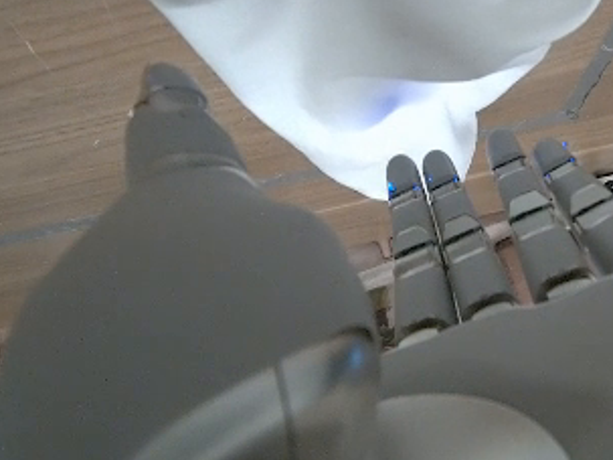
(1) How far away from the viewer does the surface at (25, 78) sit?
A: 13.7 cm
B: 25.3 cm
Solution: B
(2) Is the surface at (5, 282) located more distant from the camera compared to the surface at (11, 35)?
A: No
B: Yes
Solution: B
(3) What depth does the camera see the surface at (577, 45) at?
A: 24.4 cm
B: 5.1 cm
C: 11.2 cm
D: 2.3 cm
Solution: A
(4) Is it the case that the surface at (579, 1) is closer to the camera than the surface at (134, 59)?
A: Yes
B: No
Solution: A
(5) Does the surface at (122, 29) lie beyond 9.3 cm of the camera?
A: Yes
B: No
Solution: A
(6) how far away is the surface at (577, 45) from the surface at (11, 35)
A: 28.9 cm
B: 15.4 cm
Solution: A
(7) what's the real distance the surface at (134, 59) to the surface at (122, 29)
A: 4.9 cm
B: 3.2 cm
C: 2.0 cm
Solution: C
